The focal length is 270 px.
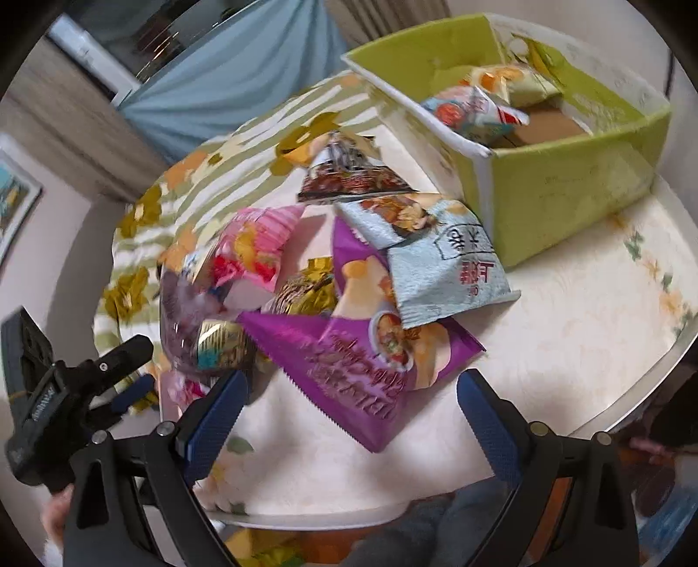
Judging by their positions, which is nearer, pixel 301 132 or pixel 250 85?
pixel 301 132

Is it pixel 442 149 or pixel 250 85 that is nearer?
pixel 442 149

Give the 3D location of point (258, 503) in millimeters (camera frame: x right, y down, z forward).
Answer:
(-92, 206, 197)

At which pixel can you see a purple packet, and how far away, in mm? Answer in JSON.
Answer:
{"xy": [358, 358], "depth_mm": 122}

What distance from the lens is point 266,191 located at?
0.70m

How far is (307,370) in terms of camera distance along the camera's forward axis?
13.2 cm

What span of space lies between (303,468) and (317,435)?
0.04 metres

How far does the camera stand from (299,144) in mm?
701

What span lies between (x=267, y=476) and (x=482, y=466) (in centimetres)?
19.2

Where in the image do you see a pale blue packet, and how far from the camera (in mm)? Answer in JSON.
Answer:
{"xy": [445, 271], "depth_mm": 132}

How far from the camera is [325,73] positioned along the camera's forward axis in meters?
1.08

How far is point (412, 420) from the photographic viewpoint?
0.588 ft

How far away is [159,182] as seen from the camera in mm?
962

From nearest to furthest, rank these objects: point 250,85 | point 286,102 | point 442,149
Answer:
point 442,149
point 286,102
point 250,85

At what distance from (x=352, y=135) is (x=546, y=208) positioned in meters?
0.22

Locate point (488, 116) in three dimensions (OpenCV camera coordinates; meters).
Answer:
(0.136, -0.179, 0.193)

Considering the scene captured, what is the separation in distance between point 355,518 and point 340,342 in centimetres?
15.1

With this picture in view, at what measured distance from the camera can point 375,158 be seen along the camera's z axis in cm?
25.8

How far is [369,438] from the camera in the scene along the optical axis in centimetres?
15.9
